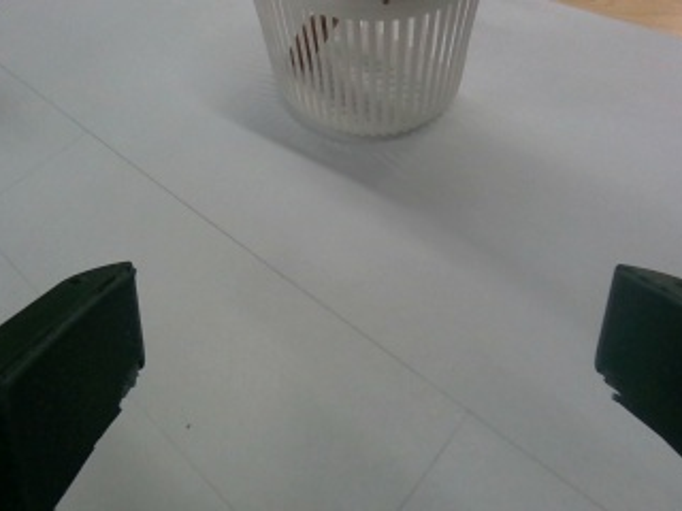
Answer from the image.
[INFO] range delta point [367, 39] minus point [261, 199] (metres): -0.044
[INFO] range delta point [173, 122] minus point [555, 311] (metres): 0.096
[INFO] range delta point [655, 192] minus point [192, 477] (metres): 0.062
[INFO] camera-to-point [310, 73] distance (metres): 0.263
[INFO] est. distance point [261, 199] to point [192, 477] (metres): 0.151
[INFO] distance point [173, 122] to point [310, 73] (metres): 0.113
